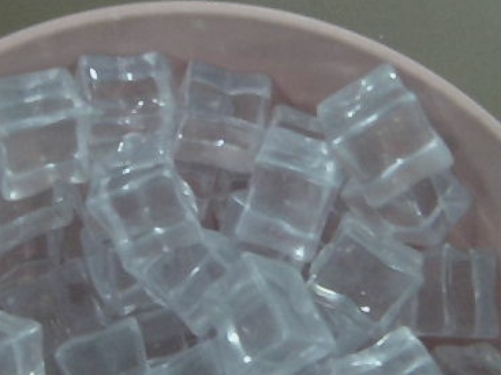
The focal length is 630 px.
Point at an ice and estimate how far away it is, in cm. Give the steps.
Pixel: (388, 146)
Edges: (350, 83), (412, 186)
Apparent span = √((412 - 350)² + (186 - 83)²) = 120 px
Physical span ≈ 3.5 cm
Depth = focal length × physical span / apparent span = 630 × 3.5 / 120 = 18.4 cm
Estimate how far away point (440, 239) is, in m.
0.191
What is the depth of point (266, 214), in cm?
18.3
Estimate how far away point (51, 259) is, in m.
0.181
